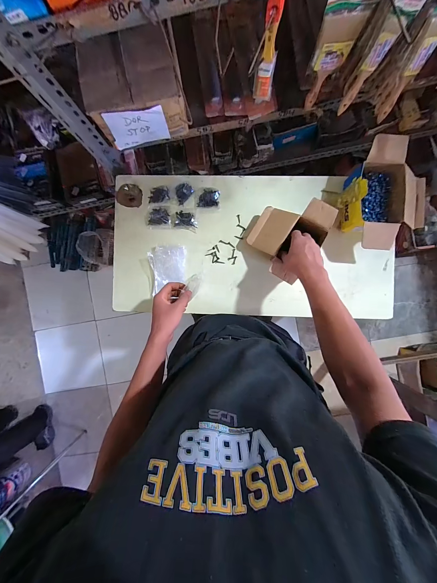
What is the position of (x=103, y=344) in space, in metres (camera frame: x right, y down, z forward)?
(-0.713, 0.328, 1.427)

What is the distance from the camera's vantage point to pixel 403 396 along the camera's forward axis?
84.2 cm

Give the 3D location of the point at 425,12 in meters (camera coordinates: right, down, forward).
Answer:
(0.357, -0.480, 0.397)

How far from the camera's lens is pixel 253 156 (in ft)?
2.721

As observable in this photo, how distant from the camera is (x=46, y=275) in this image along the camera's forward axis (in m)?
1.411

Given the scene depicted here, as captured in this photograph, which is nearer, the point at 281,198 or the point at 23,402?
the point at 281,198

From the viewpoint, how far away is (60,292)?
1.430 metres

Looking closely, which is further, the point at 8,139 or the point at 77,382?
the point at 77,382

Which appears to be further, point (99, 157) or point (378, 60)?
point (99, 157)

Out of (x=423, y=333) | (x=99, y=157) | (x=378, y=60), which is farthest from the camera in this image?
(x=423, y=333)

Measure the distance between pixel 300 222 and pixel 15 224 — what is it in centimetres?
85.4

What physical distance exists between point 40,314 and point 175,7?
159.4cm

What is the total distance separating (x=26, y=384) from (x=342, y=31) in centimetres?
207.9

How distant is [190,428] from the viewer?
22.9 cm

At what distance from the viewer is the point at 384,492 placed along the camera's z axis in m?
0.173

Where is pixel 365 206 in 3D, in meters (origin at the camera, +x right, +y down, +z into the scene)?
(0.386, -0.222, 0.605)

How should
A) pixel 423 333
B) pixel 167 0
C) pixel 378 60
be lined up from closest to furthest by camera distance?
pixel 167 0 → pixel 378 60 → pixel 423 333

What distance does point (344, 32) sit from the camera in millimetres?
423

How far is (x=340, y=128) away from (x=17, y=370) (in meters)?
2.131

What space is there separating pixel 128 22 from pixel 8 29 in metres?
0.176

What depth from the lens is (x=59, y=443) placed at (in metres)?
1.412

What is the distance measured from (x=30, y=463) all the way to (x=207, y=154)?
201.7 cm

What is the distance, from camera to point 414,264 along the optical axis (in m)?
1.324
